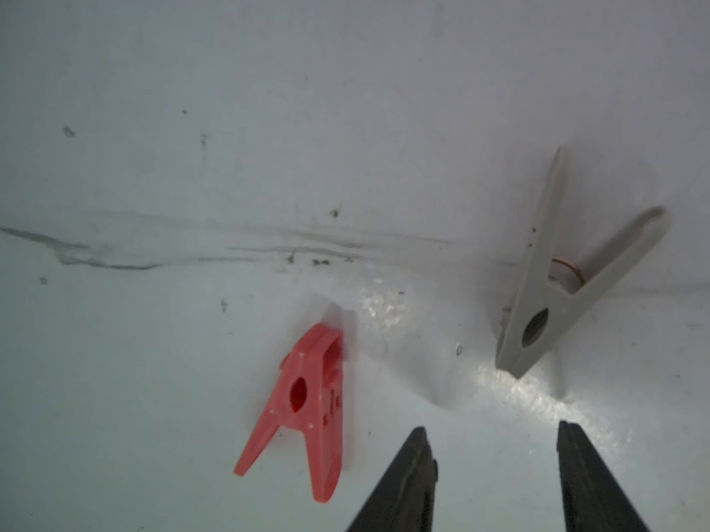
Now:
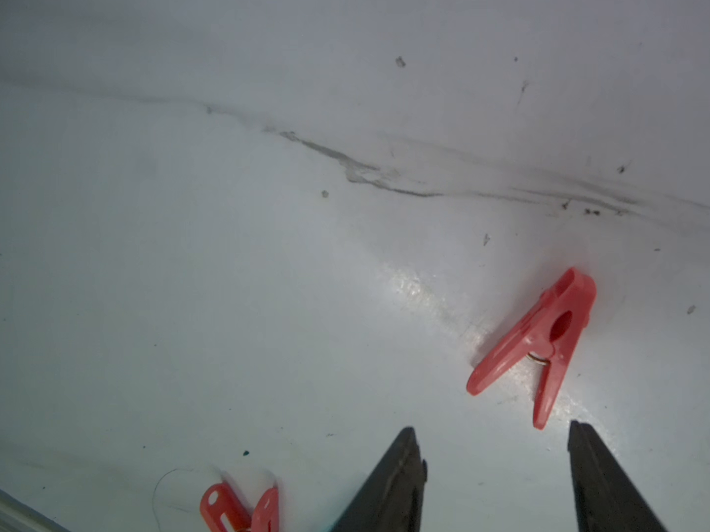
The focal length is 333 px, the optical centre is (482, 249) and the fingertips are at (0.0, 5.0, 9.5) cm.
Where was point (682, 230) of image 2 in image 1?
[419, 267]
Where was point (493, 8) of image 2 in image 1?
[143, 59]
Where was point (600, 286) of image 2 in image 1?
[352, 338]
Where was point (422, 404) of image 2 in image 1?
[189, 496]
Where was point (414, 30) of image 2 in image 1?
[69, 96]
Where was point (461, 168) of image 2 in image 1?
[172, 234]
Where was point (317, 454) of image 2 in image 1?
out of view
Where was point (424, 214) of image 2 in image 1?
[150, 287]
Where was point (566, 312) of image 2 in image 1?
[297, 379]
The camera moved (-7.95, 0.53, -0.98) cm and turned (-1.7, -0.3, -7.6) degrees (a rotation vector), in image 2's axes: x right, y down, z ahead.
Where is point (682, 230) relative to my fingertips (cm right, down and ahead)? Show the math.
Same point in image 1: (419, 267)
Lens distortion: small
Without the rotation = (419, 267) rotated by (1.7, 0.3, 7.6) degrees = (420, 249)
Parallax in x = 420 − 682 = -262 px
Pixels from centre = 420 − 482 = -62 px
Depth = (focal length × move right − pixels from centre × move ahead) ÷ parallax = (333 × (-7.95) − (-62) × (-0.98)) ÷ (-262) = (-2647.35 − 60.76) ÷ (-262) = -2708.11 ÷ (-262) = 10.3 cm
Right of the camera = (x − centre x) × depth ÷ focal length = (682 − 482) × 10.3 ÷ 333 = 6.2 cm
Down from the camera = (y − centre y) × depth ÷ focal length = (230 − 249) × 10.3 ÷ 333 = -0.6 cm
Offset = (right, down, depth) − fingertips = (6.2, -0.6, 10.3) − (0.0, 5.0, 9.5) = (6.2, -5.6, 0.8) cm
Between the fingers? no
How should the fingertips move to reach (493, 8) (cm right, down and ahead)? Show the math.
Same point in image 1: (143, 59)
Lens distortion: small
Without the rotation = (143, 59) rotated by (1.7, 0.3, 7.6) degrees = (169, 3)
Parallax in x = 169 − 493 = -324 px
Pixels from centre = 169 − 482 = -313 px
Depth = (focal length × move right − pixels from centre × move ahead) ÷ parallax = (333 × (-7.95) − (-313) × (-0.98)) ÷ (-324) = (-2647.35 − 306.74) ÷ (-324) = -2954.09 ÷ (-324) = 9.1 cm
Right of the camera ≈ 0.3 cm
Down from the camera ≈ -6.2 cm
Offset = (right, down, depth) − fingertips = (0.3, -6.2, 9.1) − (0.0, 5.0, 9.5) = (0.3, -11.2, -0.4) cm
Between the fingers? no
